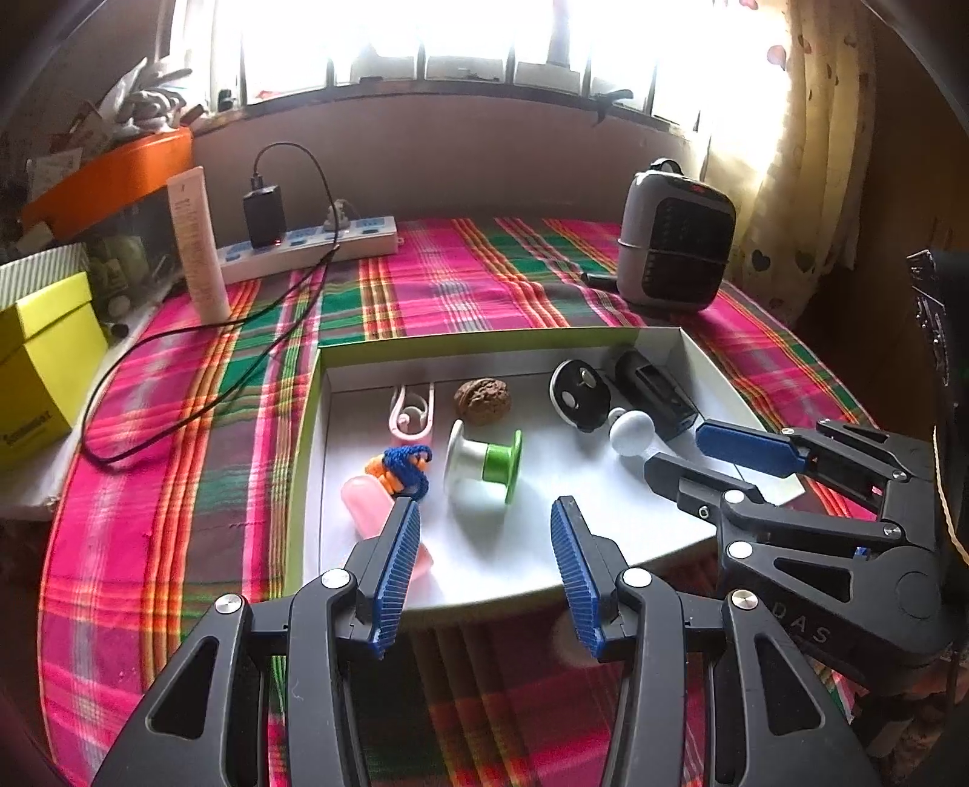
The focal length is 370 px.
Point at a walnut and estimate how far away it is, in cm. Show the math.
Pixel: (482, 402)
Edges: (455, 408), (509, 395)
Apparent size = sqrt((509 - 455)^2 + (408 - 395)^2) = 56 px
Physical size: about 2.9 cm
Depth = focal length * physical size / apparent size = 370 * 2.9 / 56 = 19.2 cm
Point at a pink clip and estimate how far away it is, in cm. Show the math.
Pixel: (412, 413)
Edges: (390, 414), (432, 414)
Apparent size = 432 - 390 = 42 px
Physical size: about 2.2 cm
Depth = focal length * physical size / apparent size = 370 * 2.2 / 42 = 19.4 cm
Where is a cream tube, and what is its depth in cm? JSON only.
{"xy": [193, 241], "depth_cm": 21.4}
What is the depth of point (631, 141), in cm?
50.2
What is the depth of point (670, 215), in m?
0.26
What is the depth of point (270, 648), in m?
0.06
